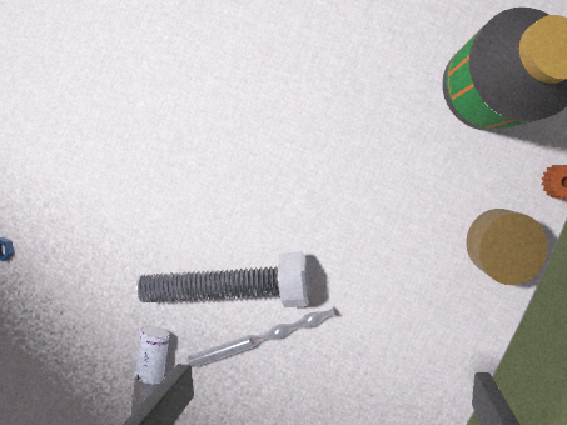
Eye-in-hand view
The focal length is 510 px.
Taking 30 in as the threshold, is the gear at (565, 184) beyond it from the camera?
Nope.

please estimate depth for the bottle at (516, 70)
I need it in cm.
21.7 cm.

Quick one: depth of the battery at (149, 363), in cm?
34.0 cm.

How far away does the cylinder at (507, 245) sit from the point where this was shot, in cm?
29.2 cm.

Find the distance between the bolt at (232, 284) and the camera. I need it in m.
0.324 m.

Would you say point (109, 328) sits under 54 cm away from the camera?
Yep.

